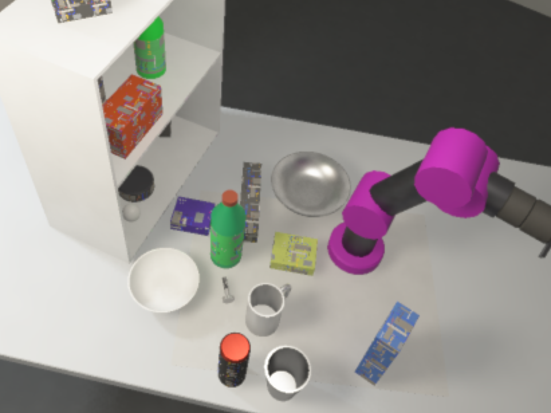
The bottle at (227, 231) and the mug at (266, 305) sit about 18 cm from each other.
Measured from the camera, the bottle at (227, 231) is 108 cm away.
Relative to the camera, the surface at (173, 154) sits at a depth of 134 cm.
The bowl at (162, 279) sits 116 cm from the camera.
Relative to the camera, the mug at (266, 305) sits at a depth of 115 cm.
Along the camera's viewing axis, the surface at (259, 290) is 110 cm out.
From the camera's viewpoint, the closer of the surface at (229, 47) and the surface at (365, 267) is the surface at (365, 267).
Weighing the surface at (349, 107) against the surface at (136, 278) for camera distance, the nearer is the surface at (136, 278).
